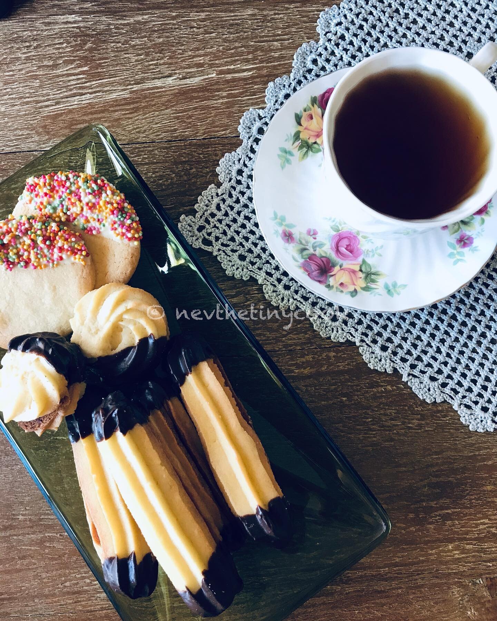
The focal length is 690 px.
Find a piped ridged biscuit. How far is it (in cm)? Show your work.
Location: (165, 506)
Opposite edges: (105, 398), (221, 610)
Size in pixels = sqrt((221 - 105)^2 + (610 - 398)^2) = 242 px
Real size ≈ 11.3 cm
Distance from the camera = focal length * real size / size in pixels = 690 * 11.3 / 242 = 32.2 cm
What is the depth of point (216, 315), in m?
0.367
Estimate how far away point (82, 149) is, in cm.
37.3
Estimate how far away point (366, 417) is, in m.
0.392
